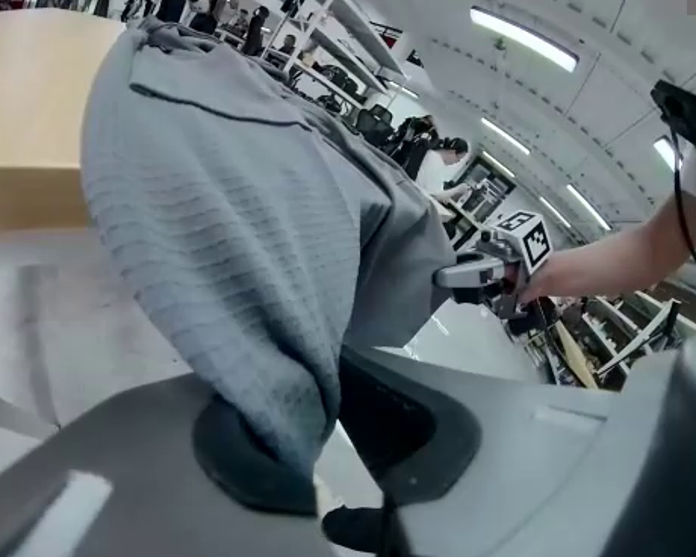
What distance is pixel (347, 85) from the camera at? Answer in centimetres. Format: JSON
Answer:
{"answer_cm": 241.1}
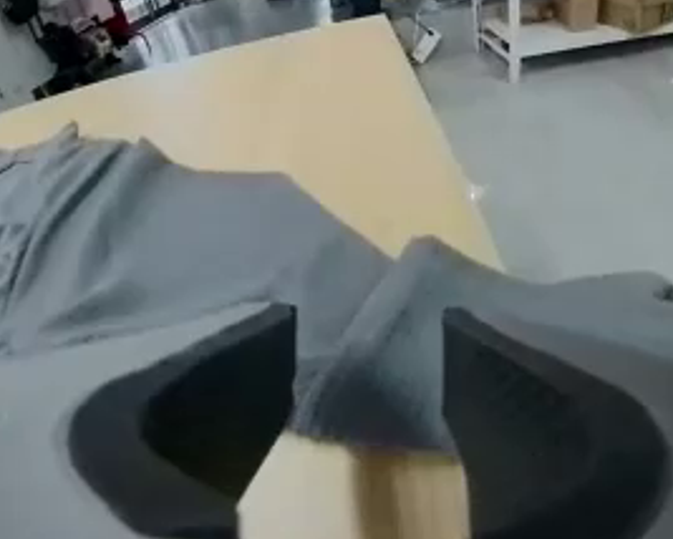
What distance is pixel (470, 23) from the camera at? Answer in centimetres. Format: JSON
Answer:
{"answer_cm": 194.4}
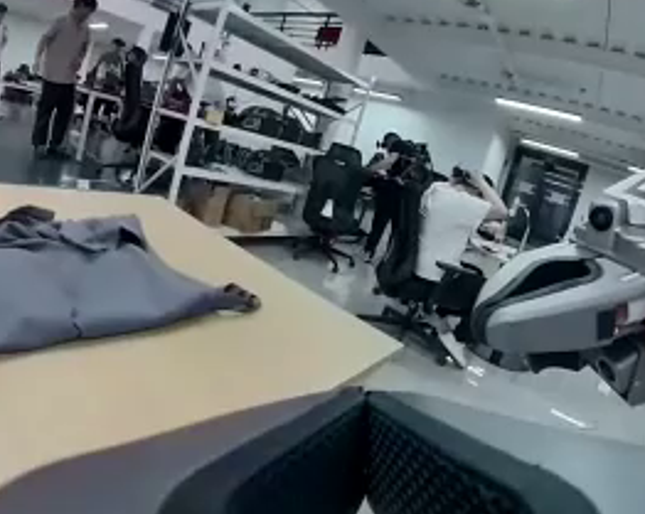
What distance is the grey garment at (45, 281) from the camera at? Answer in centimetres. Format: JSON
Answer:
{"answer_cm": 48.5}
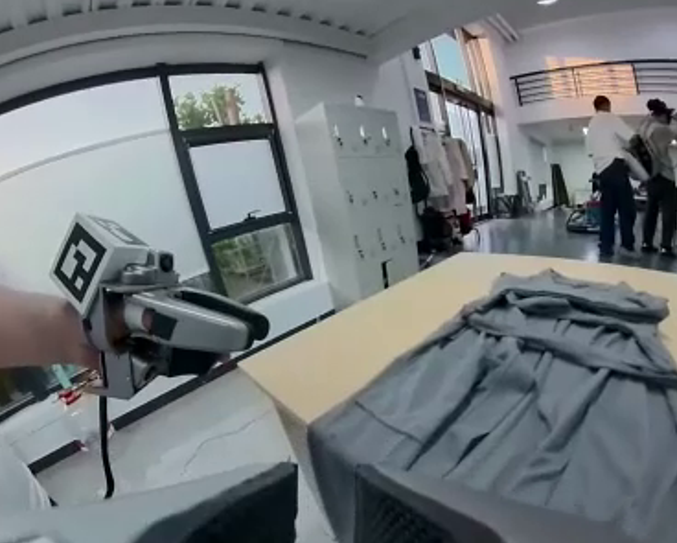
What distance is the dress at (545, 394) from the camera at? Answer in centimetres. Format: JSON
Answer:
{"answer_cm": 28.2}
